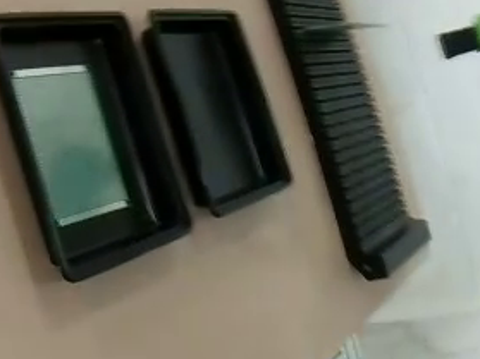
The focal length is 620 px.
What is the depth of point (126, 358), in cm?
45.9
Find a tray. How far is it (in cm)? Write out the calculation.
Location: (67, 71)
Endpoints: (49, 14), (126, 259)
Span in the image = sqrt((126 - 49)^2 + (259 - 14)^2) = 257 px
True span: about 18.9 cm
Distance = focal length * true span / span in the image = 620 * 18.9 / 257 = 45.6 cm
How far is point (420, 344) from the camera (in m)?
1.942
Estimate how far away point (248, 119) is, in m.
0.625
